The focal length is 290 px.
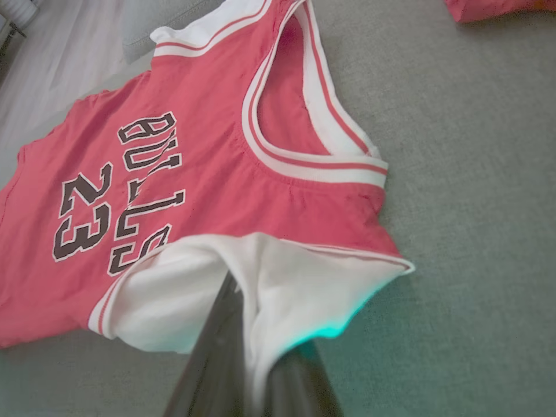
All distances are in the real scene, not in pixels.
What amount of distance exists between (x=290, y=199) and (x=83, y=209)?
0.669 ft

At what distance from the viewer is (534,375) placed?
0.413ft

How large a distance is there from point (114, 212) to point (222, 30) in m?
0.202

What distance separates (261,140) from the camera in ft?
0.674

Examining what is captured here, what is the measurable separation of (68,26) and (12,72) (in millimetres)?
607

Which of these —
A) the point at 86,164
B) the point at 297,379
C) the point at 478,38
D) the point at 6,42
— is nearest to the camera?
the point at 297,379

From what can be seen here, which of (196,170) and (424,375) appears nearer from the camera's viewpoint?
(424,375)

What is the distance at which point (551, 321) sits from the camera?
131 mm

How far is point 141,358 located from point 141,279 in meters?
0.110

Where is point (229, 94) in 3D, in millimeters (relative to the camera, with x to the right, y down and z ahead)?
(-41, -96, 247)

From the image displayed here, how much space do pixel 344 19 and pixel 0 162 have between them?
0.527m

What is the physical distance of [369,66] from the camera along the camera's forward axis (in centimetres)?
21.4

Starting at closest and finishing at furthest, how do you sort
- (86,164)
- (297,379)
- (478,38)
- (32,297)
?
(297,379)
(478,38)
(32,297)
(86,164)

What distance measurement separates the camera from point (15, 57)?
2.114m

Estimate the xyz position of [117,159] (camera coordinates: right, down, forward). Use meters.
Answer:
(-0.152, -0.047, 0.261)

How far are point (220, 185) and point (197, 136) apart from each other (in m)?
0.057

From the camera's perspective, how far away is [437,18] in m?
0.214

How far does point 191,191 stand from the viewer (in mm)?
213

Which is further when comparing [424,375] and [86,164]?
[86,164]

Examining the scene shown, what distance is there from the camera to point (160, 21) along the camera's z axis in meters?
0.492

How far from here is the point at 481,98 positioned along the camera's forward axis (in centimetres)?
17.9

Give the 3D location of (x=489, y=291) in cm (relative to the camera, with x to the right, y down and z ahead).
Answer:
(10.3, 4.0, 14.3)

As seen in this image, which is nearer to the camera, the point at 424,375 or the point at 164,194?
the point at 424,375
